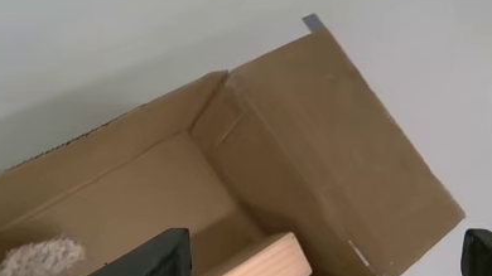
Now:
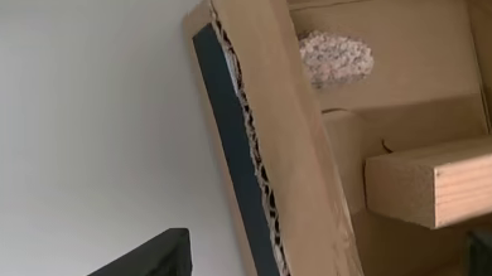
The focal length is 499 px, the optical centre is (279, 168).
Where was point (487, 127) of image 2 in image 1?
[257, 235]
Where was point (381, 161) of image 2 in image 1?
out of view
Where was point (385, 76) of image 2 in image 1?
[130, 238]
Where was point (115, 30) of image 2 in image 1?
out of view
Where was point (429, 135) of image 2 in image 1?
[195, 268]
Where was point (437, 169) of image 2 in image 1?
out of view
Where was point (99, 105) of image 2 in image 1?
out of view
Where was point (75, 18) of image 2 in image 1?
out of view
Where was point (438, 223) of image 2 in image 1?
out of view
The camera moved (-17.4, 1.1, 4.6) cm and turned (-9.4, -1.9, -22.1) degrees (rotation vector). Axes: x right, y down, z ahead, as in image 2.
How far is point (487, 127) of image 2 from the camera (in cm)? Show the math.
Same point in image 1: (257, 235)
Lens distortion: small
Without the rotation = (257, 235) rotated by (9.4, 1.9, 22.1) degrees = (265, 145)
Parallax in x = 265 − 487 = -222 px
Pixels from centre = 265 − 279 = -14 px
Depth = (focal length × move right − pixels from centre × move ahead) / parallax = (499 × (-17.4) − (-14) × 4.6) / (-222) = (-8682.6 − (-64.4)) / (-222) = -8618.2 / (-222) = 38.8 cm
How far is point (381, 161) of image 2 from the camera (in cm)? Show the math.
Same point in image 1: out of view, so can't triangulate
Depth ≈ 31.1 cm
